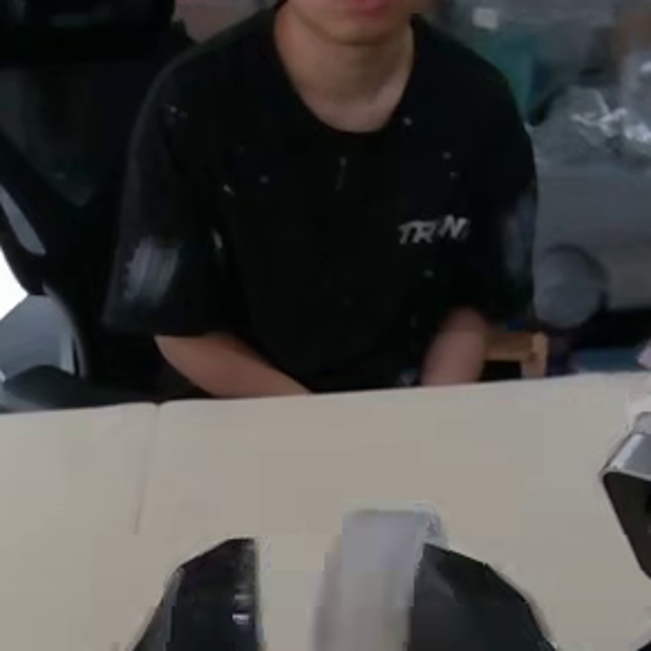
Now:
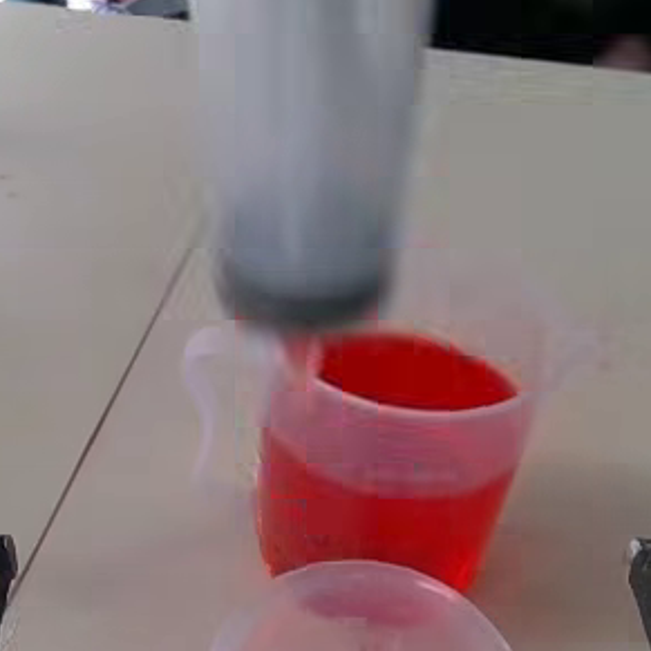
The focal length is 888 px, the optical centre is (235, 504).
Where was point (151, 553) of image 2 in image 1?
out of view
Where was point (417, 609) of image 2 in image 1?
out of view
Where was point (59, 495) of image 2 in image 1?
out of view
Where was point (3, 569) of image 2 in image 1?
on the gripper
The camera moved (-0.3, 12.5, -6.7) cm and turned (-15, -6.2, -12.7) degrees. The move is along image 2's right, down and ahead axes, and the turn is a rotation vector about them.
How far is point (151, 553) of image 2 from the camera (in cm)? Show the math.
In image 1: out of view, so can't triangulate
Depth ~ 33.8 cm
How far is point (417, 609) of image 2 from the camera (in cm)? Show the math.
In image 1: out of view, so can't triangulate
Depth ~ 23.1 cm
